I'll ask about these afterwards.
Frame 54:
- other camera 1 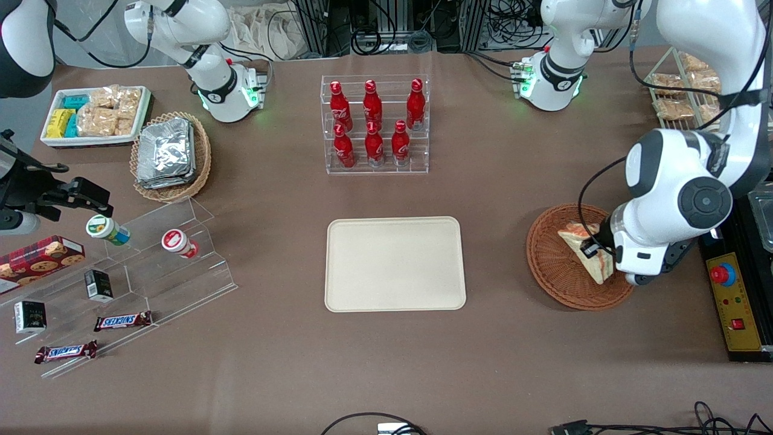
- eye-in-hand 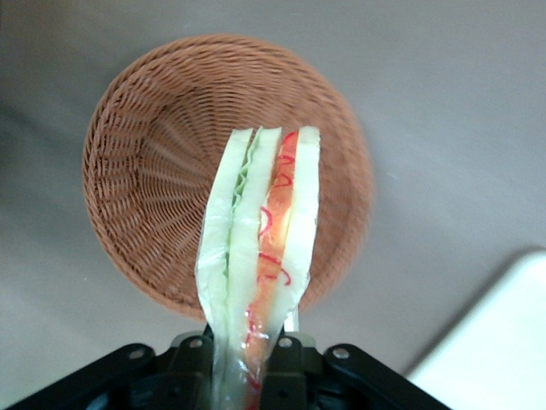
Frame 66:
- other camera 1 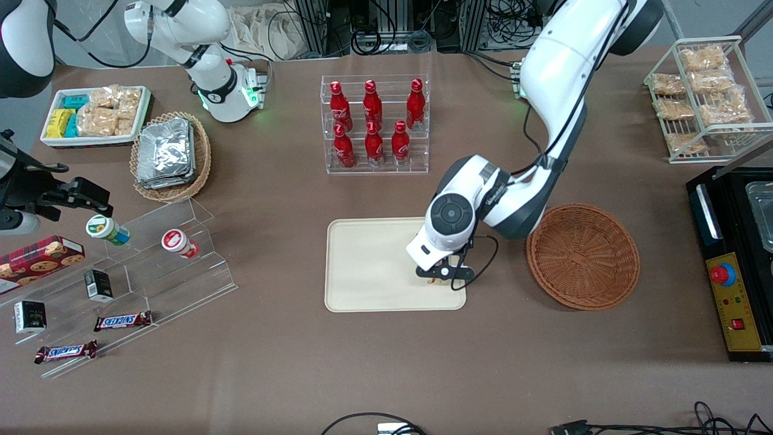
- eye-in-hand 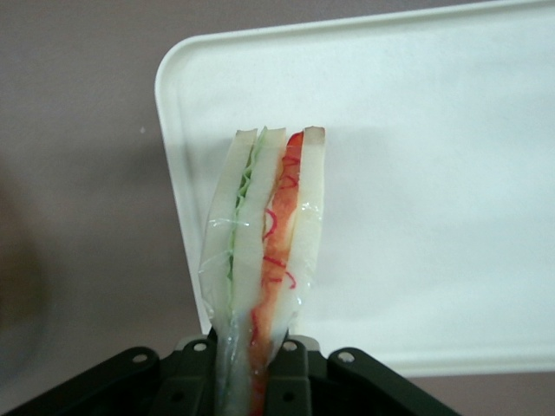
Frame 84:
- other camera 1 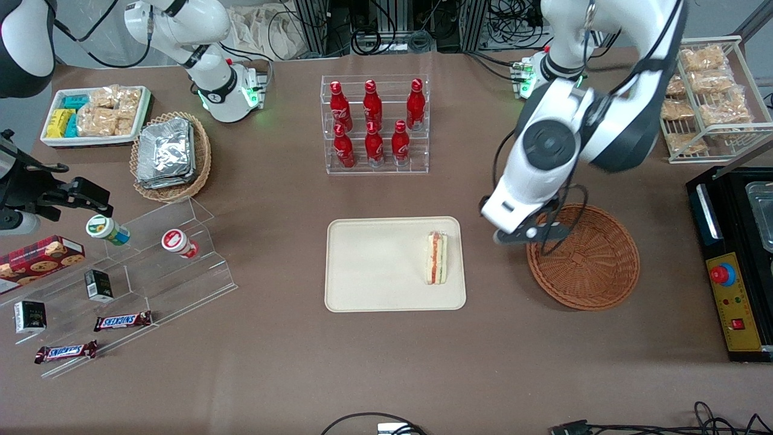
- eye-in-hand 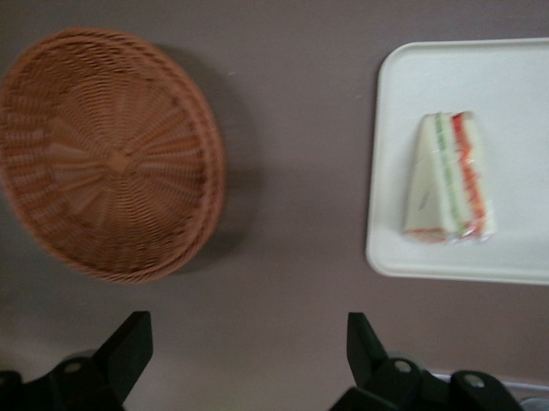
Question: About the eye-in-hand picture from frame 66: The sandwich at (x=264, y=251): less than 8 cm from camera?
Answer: No

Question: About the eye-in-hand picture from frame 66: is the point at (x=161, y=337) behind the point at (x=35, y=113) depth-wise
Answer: Yes

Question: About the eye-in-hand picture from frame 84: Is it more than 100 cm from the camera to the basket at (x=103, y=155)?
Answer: No

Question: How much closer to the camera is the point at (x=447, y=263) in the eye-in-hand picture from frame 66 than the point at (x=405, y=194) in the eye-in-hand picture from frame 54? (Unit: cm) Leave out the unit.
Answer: 10.3

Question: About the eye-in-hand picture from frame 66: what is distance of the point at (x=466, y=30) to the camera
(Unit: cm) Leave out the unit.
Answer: 20.7

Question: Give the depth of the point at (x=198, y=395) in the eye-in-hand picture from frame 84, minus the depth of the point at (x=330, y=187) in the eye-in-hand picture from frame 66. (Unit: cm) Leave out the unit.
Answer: 28.5

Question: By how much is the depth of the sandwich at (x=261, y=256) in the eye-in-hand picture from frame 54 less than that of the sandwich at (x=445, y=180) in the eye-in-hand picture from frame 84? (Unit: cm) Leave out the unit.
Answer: 21.2

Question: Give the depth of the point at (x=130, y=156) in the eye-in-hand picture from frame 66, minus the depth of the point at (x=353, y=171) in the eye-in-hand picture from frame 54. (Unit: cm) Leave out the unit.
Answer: -6.0

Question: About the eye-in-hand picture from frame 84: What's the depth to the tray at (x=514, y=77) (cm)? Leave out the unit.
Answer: 34.4

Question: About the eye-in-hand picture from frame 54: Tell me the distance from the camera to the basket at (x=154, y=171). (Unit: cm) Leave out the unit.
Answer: 37.2

